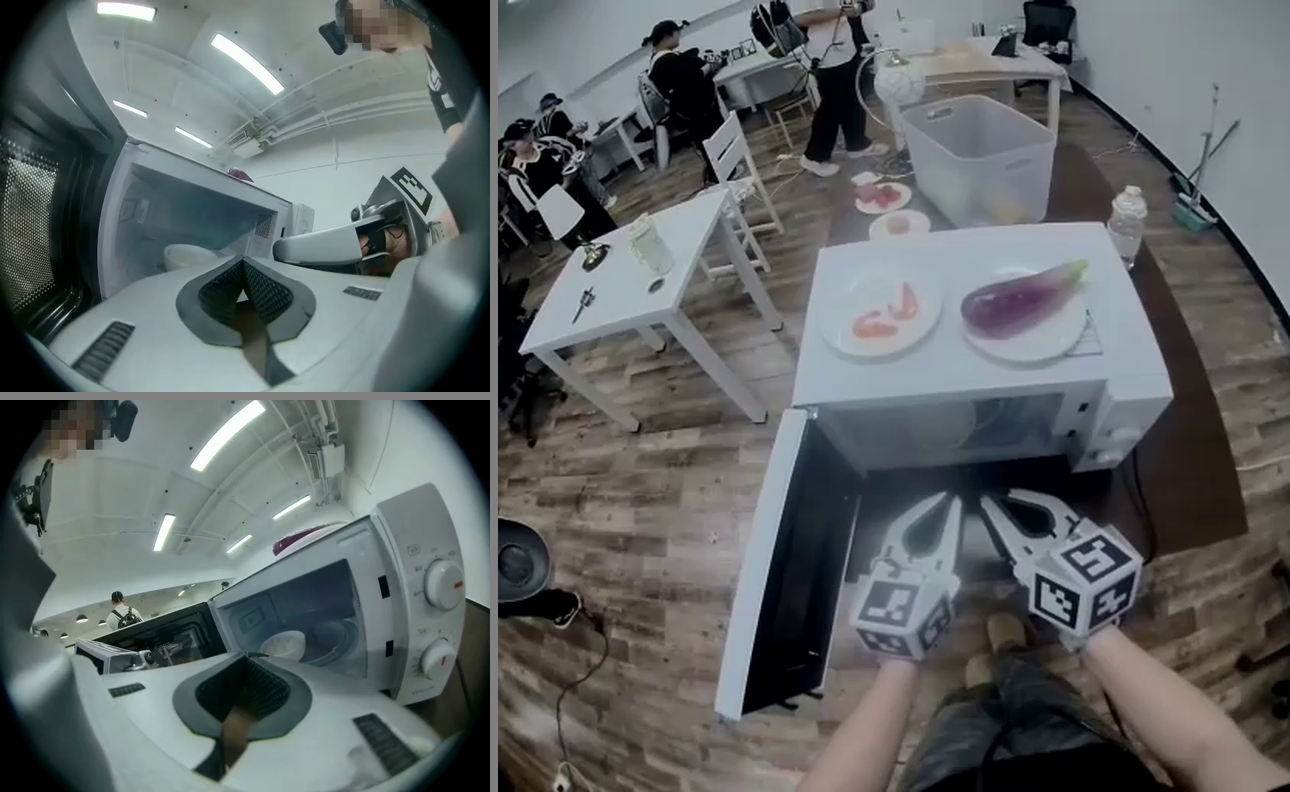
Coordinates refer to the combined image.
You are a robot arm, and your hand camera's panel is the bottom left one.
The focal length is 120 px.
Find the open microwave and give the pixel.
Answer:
[417,530]

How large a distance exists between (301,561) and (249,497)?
12.296 ft

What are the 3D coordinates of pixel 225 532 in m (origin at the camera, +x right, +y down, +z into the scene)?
(-0.762, -2.359, 3.935)

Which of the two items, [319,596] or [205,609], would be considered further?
[319,596]

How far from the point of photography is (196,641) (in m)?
0.265

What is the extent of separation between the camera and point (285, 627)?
0.452 metres

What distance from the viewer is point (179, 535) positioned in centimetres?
297.2

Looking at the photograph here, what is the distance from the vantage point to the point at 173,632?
23.7 centimetres

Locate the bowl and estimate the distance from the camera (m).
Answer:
(282, 645), 0.240 m

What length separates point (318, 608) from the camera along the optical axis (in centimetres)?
37.6

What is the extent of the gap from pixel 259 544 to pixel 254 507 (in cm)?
170.0

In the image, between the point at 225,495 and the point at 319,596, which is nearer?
the point at 319,596

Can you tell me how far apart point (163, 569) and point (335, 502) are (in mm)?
6385

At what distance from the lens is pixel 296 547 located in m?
0.140

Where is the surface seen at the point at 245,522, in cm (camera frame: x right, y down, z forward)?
(-2.6, -263.8, 378.4)

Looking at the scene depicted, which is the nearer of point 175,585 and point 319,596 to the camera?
point 319,596

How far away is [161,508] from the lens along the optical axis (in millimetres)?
2002

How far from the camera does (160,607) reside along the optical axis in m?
4.057

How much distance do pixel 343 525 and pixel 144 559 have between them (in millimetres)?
4749
